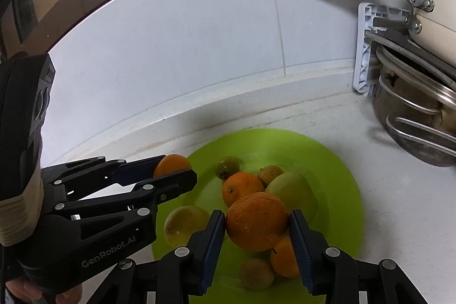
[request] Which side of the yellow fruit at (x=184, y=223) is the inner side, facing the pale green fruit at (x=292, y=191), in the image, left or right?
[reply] right
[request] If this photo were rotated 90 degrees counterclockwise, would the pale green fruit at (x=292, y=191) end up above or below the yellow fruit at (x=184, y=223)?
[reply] above
